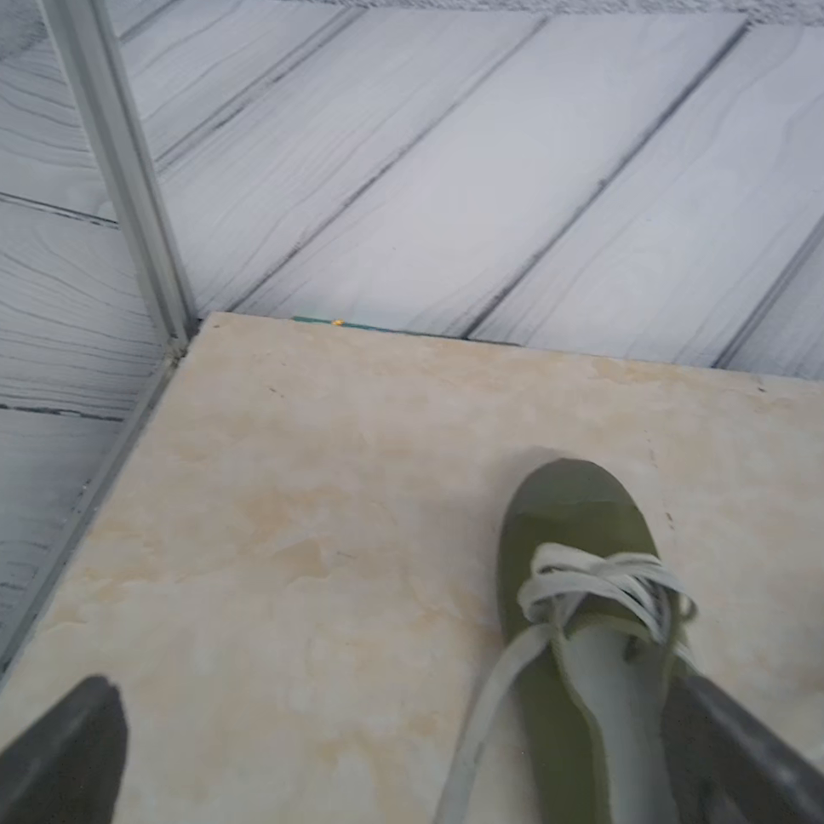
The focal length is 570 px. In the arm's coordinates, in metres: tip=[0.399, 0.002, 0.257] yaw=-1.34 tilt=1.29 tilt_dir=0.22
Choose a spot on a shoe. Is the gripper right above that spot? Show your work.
Shoe: at (593, 603)
Spot straight below the gripper: below the picture
Gap right in the picture: about 0.110 m
Gap up in the picture: about 0.097 m
Picture right, in the arm's axes = (cos(yaw), sin(yaw)) = (cos(-1.34), sin(-1.34)) = (0.229, -0.973)
Picture up, in the arm's axes = (-sin(yaw), cos(yaw)) = (0.973, 0.229)
Move = gap right * picture right + gap up * picture up = 0.110 * (0.229, -0.973) + 0.097 * (0.973, 0.229) = (0.120, -0.085) m
Target = tip + move = (0.399, 0.002) + (0.120, -0.085) = (0.519, -0.083) m
Length of the move = sqrt(0.120^2 + (-0.085)^2) = 0.147 m
Lined up (within 0.02 m)? 0.147 >= 0.02, so no
